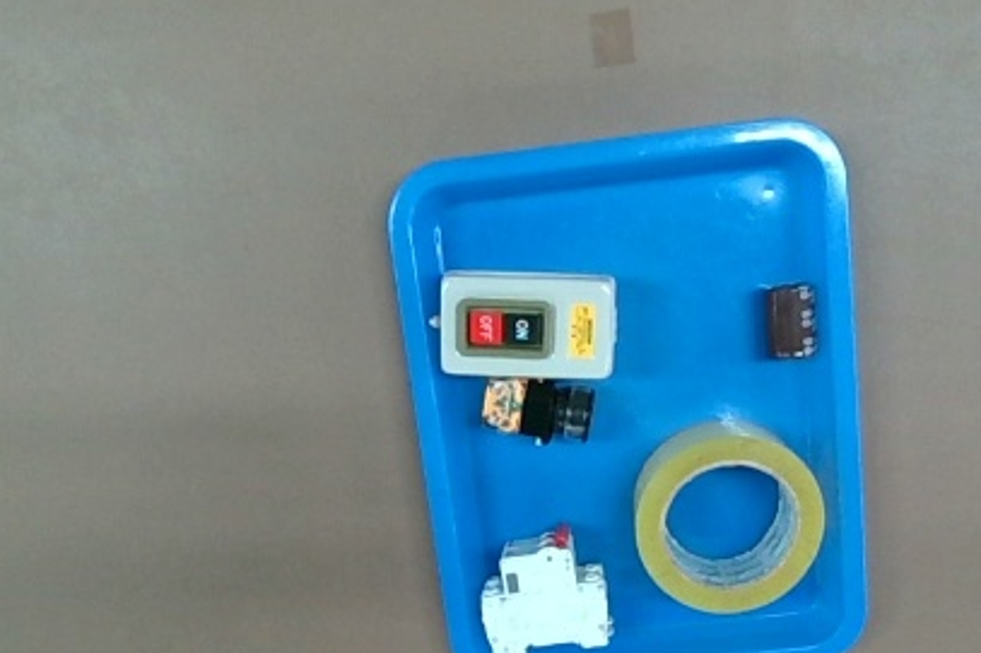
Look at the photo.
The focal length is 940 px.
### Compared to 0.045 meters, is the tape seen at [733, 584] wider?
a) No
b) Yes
b

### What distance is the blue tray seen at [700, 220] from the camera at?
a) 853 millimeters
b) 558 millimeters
b

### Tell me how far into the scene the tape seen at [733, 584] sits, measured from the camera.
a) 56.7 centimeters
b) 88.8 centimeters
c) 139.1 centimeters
a

